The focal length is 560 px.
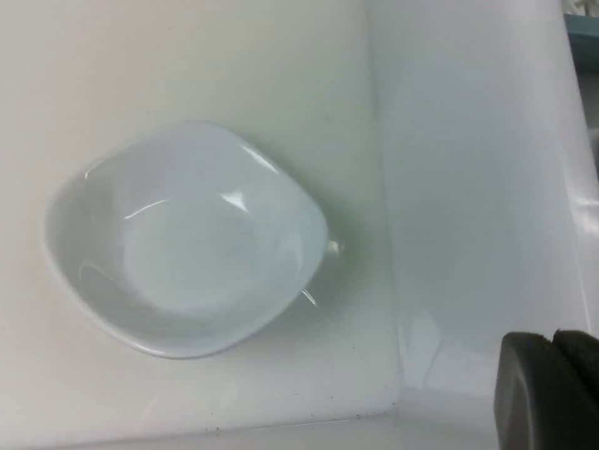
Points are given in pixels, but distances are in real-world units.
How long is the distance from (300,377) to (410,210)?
0.373 feet

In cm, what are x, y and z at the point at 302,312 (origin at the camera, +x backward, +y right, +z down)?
(-32.3, 0.2, 5.0)

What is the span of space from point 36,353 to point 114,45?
181 millimetres

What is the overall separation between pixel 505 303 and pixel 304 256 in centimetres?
12.6

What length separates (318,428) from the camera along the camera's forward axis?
30.2 centimetres

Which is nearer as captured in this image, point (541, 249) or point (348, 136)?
point (541, 249)

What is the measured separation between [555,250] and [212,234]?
18.4cm

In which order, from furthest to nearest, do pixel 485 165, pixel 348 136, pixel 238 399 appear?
pixel 348 136
pixel 238 399
pixel 485 165

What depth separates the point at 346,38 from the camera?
0.388 m

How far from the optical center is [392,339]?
0.330m

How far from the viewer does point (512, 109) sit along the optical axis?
247 mm

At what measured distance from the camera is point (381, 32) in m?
0.372

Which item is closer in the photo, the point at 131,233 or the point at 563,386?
the point at 563,386

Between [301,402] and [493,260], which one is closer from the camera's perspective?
[493,260]

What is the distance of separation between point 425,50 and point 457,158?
0.073 m

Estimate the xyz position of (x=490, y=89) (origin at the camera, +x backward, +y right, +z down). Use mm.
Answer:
(-261, 89, -63)

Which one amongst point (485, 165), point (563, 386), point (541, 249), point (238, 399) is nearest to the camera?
point (563, 386)

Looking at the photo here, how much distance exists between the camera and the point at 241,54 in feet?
1.196

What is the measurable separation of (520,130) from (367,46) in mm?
175

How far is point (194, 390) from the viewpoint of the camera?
0.974 ft

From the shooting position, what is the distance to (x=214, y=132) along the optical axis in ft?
1.126

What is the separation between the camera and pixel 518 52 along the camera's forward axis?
24.8cm

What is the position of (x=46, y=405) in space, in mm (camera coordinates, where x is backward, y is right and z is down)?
(-278, -122, 87)
